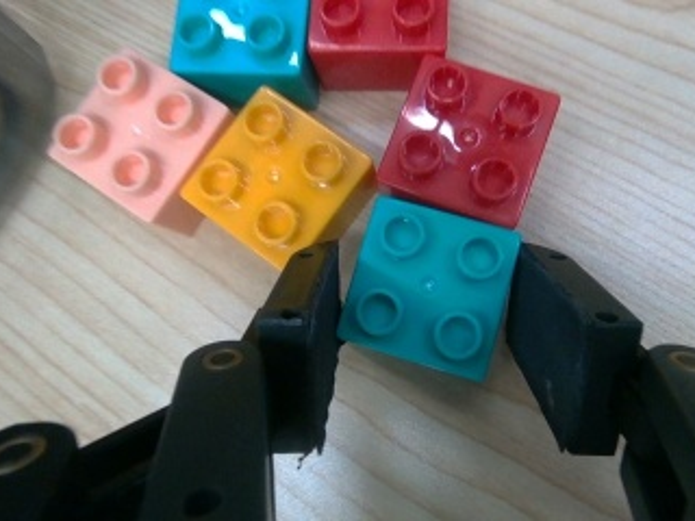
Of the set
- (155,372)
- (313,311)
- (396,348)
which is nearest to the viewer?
(313,311)

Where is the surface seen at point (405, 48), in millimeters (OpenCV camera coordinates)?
(13, -47, 105)

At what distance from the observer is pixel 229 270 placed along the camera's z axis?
12.3cm

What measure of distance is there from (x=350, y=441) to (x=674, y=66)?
0.124m

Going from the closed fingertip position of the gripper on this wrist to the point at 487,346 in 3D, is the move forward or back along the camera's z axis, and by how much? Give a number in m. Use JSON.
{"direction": "back", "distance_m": 0.029}

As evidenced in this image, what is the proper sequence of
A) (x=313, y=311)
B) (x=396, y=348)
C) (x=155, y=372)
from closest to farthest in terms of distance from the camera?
(x=313, y=311), (x=396, y=348), (x=155, y=372)

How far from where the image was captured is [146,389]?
122mm

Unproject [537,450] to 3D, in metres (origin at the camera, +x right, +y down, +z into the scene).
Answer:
(0.044, 0.044, 0.106)

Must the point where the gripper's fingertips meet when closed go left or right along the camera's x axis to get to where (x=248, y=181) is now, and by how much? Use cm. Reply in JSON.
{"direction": "left", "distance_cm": 3.8}

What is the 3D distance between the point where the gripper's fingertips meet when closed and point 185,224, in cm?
5.9

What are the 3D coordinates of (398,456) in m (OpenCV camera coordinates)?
(0.012, 0.046, 0.111)

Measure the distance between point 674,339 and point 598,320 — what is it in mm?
56

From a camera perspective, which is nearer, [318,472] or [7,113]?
[318,472]

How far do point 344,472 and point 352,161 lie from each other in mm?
72

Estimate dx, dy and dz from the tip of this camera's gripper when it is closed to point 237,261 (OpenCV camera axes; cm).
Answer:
(-4.4, -0.6, 1.2)

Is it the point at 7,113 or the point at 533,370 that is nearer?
the point at 533,370

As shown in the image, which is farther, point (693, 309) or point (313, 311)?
point (693, 309)

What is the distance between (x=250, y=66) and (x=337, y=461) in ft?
0.310

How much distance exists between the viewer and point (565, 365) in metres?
0.072

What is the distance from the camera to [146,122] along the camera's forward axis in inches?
4.35

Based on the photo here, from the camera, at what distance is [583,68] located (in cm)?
11.7

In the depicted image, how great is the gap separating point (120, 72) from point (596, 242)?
119 millimetres

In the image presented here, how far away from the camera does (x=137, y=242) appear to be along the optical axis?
0.128 meters

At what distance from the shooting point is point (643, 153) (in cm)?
11.2

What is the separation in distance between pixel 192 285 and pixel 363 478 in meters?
0.064

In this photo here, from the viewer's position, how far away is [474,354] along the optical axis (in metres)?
0.082

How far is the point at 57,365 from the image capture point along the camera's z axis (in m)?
0.126
